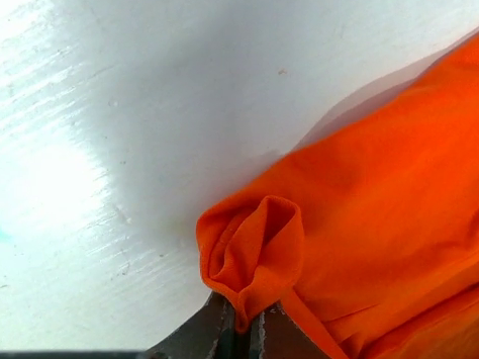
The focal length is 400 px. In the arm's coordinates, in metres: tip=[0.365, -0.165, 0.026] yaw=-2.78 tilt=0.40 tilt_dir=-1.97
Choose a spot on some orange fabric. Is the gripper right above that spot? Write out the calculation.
Orange fabric: pixel (422, 238)
Going straight down, the gripper lands at: (243, 263)
Gap right in the picture ≈ 0.079 m
Gap up in the picture ≈ 0.002 m
Picture right, in the arm's axes = (cos(yaw), sin(yaw)) = (cos(-2.78), sin(-2.78)) = (-0.935, -0.354)
Picture up, in the arm's axes = (-sin(yaw), cos(yaw)) = (0.354, -0.935)
Move = gap right × picture right + gap up × picture up = 0.079 × (-0.935, -0.354) + 0.002 × (0.354, -0.935) = (-0.073, -0.030) m
Target = tip + move = (0.365, -0.165) + (-0.073, -0.030) = (0.292, -0.195) m
Length of the move = √((-0.073)² + (-0.030)²) = 0.079 m
Lined up (within 0.02 m)? 0.079 ≥ 0.02, so no
